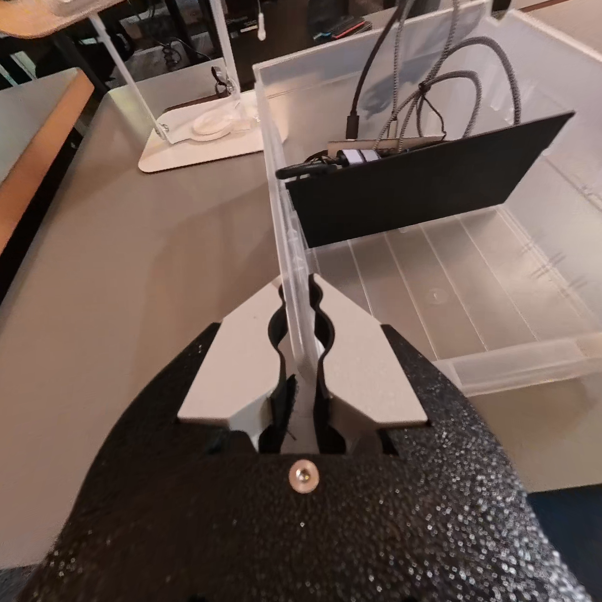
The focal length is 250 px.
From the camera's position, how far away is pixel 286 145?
27.3 centimetres

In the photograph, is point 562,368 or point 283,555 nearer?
point 283,555

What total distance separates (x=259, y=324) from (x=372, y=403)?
4.8 cm

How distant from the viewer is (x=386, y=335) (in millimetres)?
90

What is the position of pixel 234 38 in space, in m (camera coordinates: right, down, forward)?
(-0.122, -0.482, 0.463)

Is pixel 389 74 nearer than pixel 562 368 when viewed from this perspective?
No

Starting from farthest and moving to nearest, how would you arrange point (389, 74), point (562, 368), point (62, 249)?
point (62, 249)
point (389, 74)
point (562, 368)

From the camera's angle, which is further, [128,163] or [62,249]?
[128,163]

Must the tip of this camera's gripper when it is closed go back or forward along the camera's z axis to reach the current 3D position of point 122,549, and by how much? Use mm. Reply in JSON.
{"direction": "back", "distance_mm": 112}

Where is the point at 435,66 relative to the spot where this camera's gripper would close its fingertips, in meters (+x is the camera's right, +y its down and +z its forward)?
(0.116, -0.188, 0.066)

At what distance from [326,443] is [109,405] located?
18.1cm

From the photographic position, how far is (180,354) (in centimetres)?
8.2

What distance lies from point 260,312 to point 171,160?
376 mm

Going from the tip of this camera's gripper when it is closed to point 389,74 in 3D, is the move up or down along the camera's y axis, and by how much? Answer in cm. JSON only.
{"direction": "up", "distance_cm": 19.8}

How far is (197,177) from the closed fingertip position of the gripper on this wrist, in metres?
0.279

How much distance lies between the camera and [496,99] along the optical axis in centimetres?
22.7

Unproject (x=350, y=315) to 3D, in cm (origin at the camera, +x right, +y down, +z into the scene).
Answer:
(1.9, 0.6, 10.0)

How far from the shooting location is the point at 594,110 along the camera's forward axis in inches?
6.71

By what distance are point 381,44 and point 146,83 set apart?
1.801 feet

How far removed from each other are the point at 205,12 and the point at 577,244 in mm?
2110

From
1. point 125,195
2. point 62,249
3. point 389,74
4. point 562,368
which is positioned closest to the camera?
point 562,368

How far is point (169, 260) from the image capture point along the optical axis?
27.7 cm

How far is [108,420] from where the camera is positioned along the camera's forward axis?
20.4 cm

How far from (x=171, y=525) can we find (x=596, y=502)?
217 mm

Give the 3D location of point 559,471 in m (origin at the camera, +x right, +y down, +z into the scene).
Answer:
(0.149, 0.098, 0.145)

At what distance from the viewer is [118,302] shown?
26.0cm

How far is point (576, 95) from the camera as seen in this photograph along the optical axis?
0.177 meters
